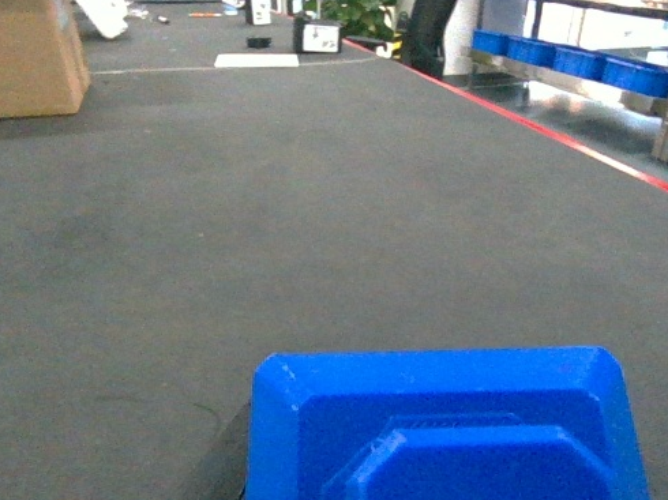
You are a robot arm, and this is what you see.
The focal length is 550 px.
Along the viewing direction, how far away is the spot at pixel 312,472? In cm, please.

6cm.

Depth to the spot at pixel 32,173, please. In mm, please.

789mm.

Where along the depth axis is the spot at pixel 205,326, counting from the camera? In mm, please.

472mm.

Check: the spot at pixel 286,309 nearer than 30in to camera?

Yes.

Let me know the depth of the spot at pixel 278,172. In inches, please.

31in.

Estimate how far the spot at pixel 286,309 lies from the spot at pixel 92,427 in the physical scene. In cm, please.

18cm.

